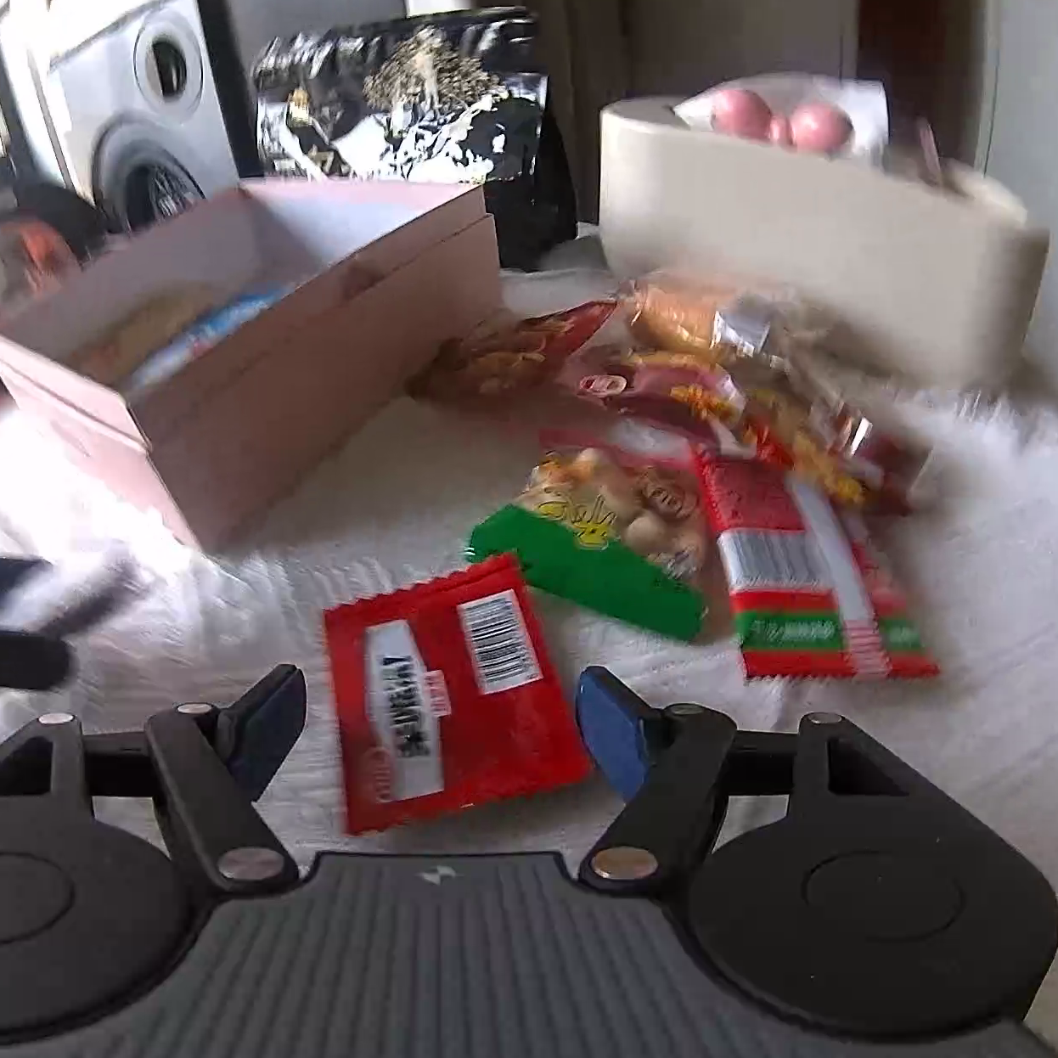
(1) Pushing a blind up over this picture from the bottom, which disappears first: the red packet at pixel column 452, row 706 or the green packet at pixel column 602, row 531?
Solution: The red packet
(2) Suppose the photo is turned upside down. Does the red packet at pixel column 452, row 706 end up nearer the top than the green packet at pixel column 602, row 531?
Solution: Yes
